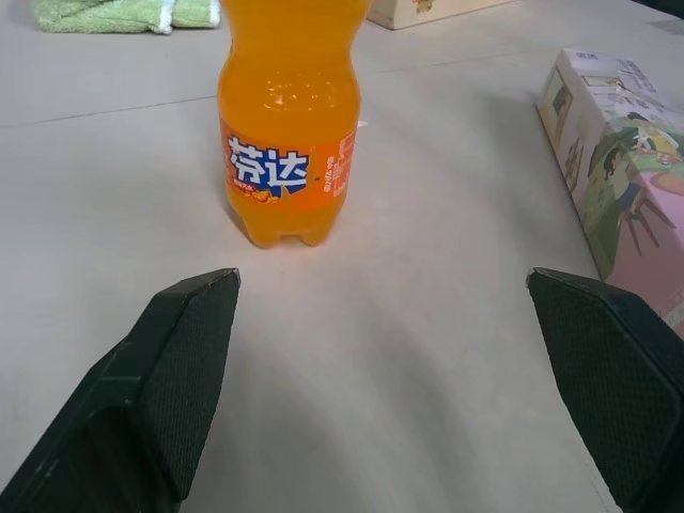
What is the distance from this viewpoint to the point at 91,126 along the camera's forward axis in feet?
0.821

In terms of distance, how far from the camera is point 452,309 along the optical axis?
187 mm

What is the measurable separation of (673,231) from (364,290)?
0.128 meters

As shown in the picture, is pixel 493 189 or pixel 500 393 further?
pixel 493 189

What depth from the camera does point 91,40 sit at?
330 millimetres

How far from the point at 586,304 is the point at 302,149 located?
0.109 metres

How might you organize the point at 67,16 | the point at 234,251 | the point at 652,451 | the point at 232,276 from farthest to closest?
1. the point at 67,16
2. the point at 234,251
3. the point at 232,276
4. the point at 652,451

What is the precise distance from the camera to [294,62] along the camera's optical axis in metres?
0.140

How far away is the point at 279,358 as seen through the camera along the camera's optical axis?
161 mm

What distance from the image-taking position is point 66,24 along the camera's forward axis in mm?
325

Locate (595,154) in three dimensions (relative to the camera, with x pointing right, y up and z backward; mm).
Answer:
(144, 59, -236)

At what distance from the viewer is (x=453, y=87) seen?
351 mm

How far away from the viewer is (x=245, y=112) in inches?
5.75

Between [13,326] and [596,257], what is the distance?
0.267 m

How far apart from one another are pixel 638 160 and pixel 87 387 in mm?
239

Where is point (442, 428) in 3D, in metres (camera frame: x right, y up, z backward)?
(0.036, -0.060, -0.149)

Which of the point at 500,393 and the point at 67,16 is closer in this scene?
the point at 500,393

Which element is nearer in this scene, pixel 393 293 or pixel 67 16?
pixel 393 293

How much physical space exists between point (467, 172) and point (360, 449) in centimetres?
18.7

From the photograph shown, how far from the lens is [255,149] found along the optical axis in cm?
15.5

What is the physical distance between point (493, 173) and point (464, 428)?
0.174m

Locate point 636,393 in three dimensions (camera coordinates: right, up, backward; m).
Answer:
(0.045, -0.021, -0.064)

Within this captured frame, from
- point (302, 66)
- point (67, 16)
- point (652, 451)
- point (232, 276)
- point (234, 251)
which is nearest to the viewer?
point (652, 451)
